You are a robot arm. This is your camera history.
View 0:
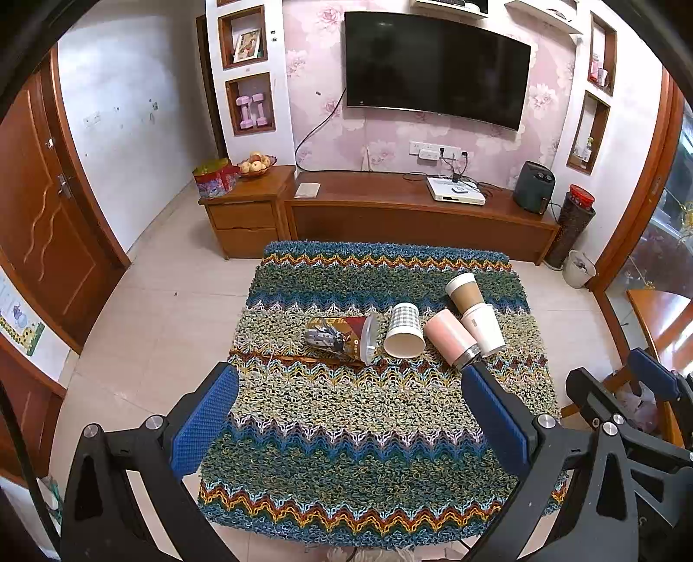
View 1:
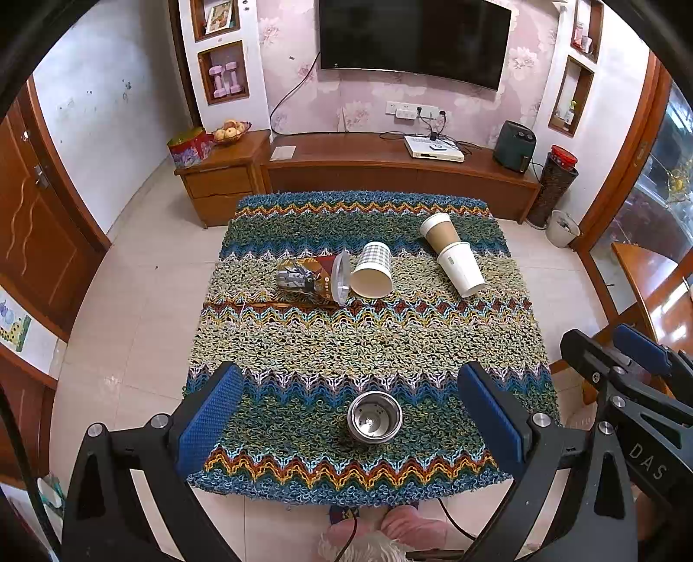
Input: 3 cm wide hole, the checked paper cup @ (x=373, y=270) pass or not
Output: no
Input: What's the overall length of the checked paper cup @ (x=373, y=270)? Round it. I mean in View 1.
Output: 10 cm or so.
